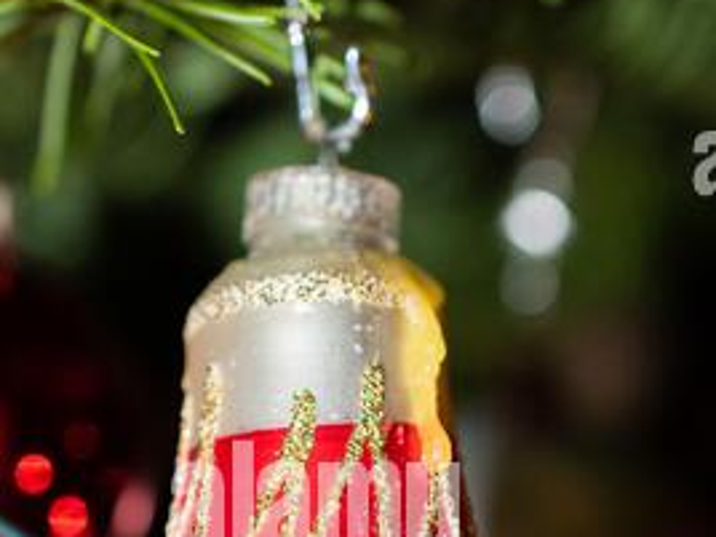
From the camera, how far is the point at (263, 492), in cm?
approximately 28.6 cm
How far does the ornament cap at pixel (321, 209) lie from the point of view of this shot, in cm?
approximately 29.5 cm
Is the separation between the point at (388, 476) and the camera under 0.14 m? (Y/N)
N
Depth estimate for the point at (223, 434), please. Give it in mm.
approximately 293 mm
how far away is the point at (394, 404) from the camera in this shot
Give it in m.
approximately 0.291 m
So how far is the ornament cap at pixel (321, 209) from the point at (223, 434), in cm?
approximately 2.4 cm
